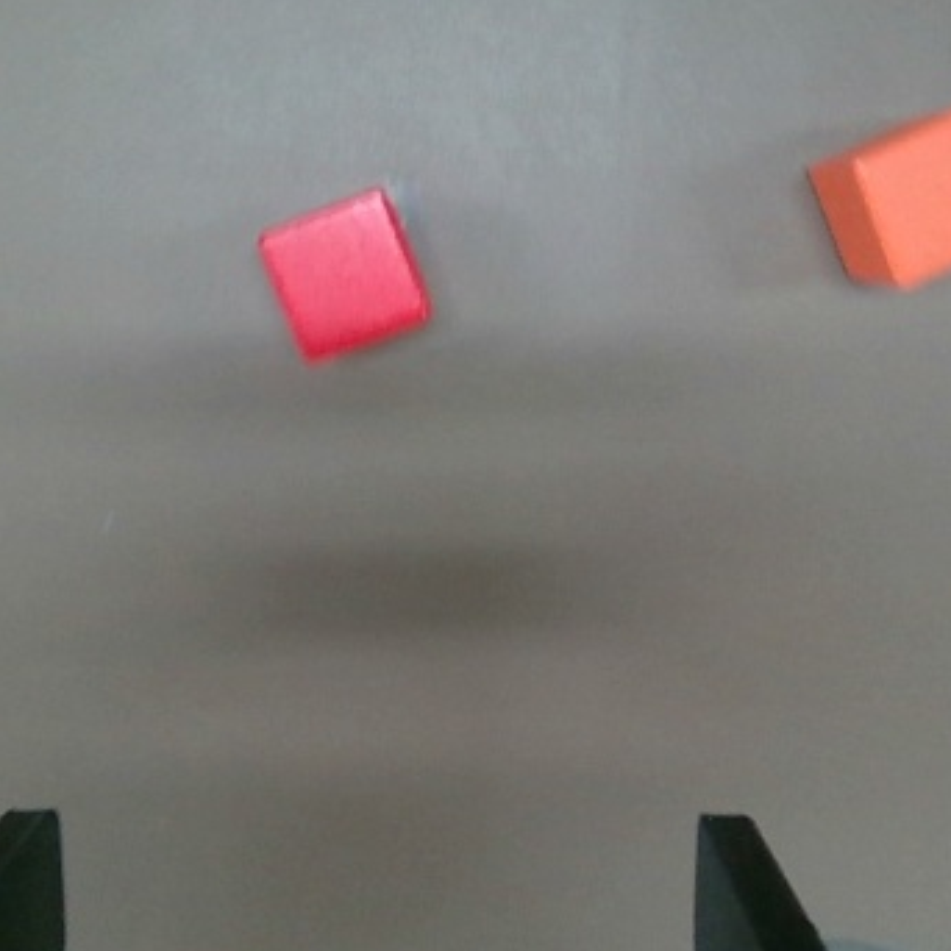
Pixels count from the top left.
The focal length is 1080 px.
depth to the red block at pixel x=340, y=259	38.6 centimeters
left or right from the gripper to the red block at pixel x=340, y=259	left
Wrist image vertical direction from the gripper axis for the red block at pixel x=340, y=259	up
